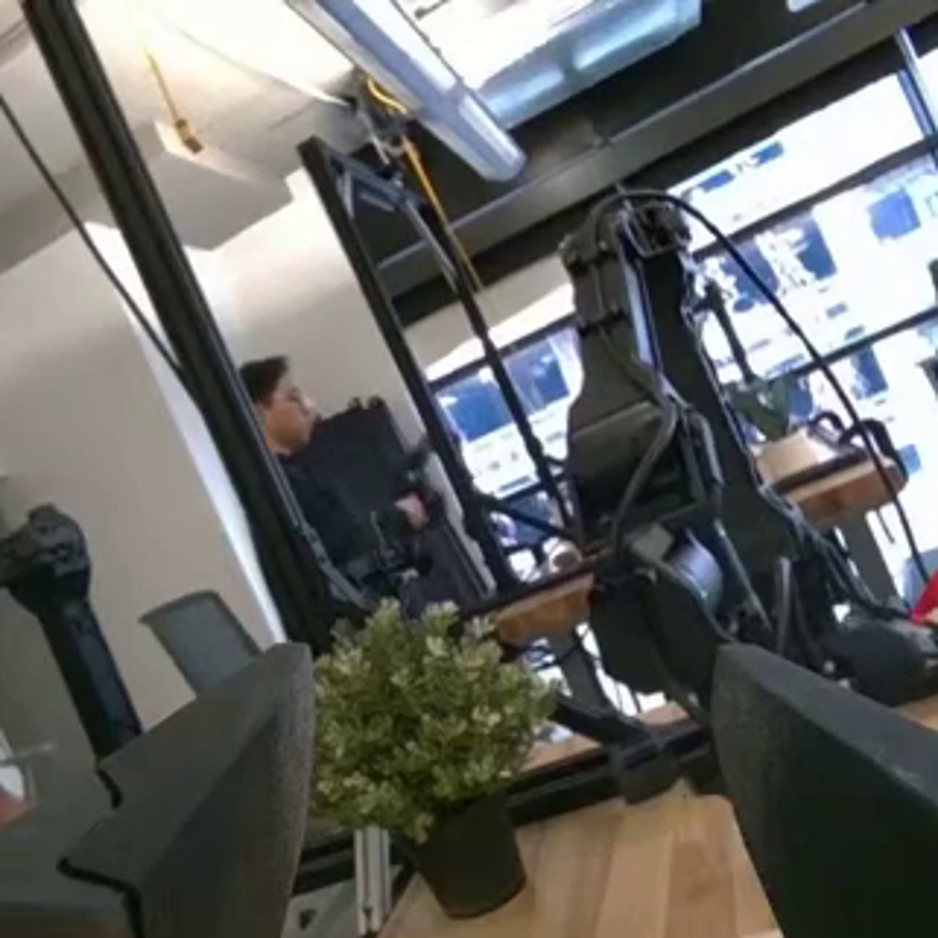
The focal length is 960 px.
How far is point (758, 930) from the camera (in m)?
0.510
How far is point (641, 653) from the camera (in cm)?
48.0
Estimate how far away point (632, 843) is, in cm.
68.2
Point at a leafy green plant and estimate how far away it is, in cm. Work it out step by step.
Location: (431, 705)
Edge pixels: (356, 825), (472, 622)
Apparent size = sqrt((472 - 356)^2 + (825 - 622)^2) = 234 px
Physical size: about 15.9 cm
Depth = focal length * physical size / apparent size = 960 * 15.9 / 234 = 65.2 cm
